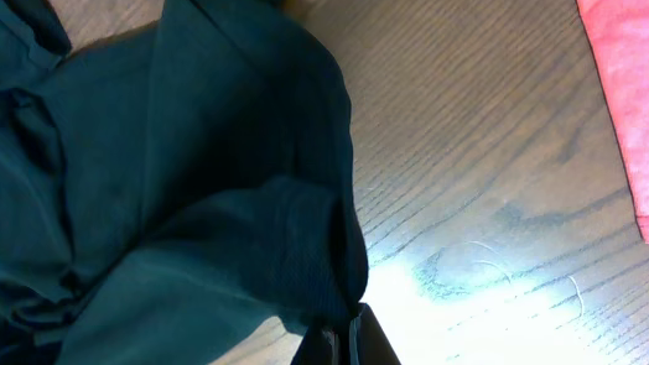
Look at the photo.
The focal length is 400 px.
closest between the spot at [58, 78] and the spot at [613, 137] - the spot at [613, 137]
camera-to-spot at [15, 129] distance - 33 cm
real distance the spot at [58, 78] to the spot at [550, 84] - 35 cm
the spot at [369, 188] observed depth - 28 cm
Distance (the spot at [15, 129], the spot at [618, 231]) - 45 cm
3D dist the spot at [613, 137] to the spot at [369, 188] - 16 cm
